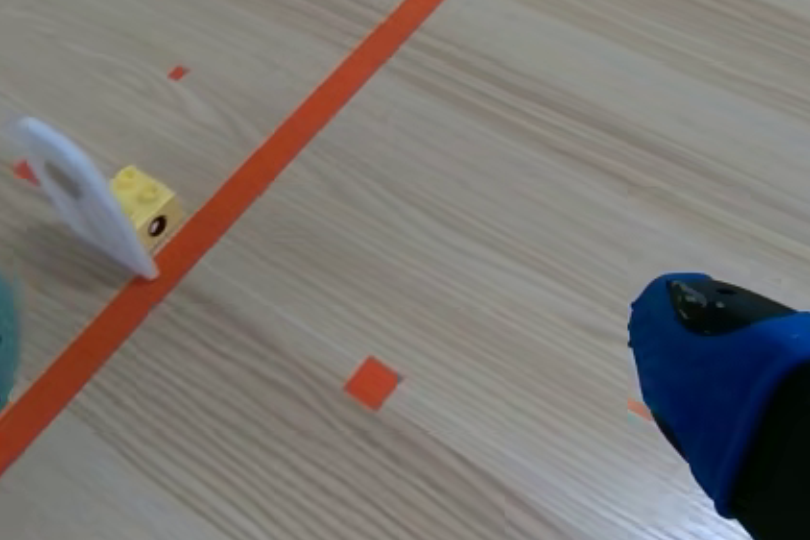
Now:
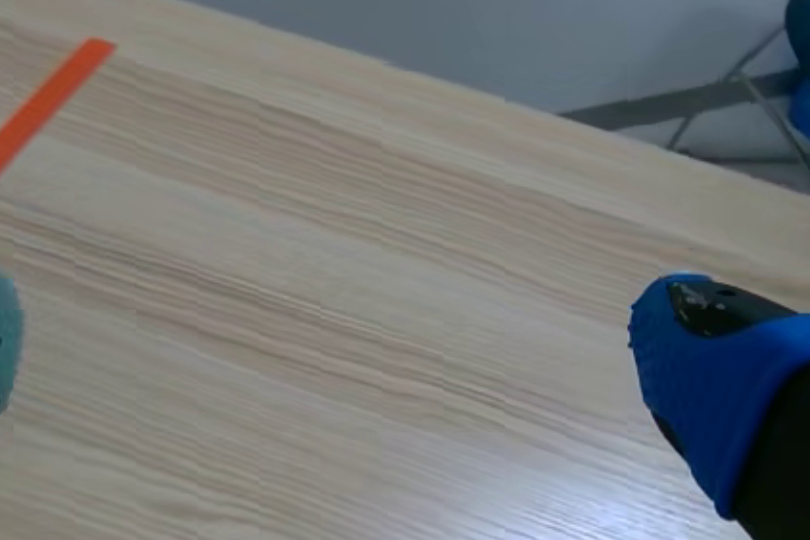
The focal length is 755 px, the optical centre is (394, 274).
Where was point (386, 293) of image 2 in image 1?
[806, 166]
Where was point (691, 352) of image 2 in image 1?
on the gripper
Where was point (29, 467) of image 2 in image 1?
[461, 270]
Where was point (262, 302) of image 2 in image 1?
[676, 158]
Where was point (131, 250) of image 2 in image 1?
[550, 95]
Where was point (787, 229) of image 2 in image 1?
out of view
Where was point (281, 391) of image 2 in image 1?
[693, 242]
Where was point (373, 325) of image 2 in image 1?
[790, 196]
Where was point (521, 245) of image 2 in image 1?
out of view
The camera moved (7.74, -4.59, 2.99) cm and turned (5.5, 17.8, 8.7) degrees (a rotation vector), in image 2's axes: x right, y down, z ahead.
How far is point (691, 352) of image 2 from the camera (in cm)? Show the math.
Match in image 1: it moves with the camera, so can't triangulate
Estimated depth ≈ 9.4 cm
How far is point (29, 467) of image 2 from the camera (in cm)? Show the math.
Match in image 1: (461, 270)
Lens distortion: small
Corrected for the turn = (461, 270) rotated by (-5.5, -17.8, -8.7) degrees = (228, 352)
Disparity in x = 228 − 29 = 199 px
Pixels from centre = 228 − 394 = -166 px
Depth = (focal length × move right − pixels from centre × move ahead) / disparity = (755 × 7.74 − (-166) × 2.99) / 199 = (5843.7 − (-496.34)) / 199 = 6340.04 / 199 = 31.9 cm
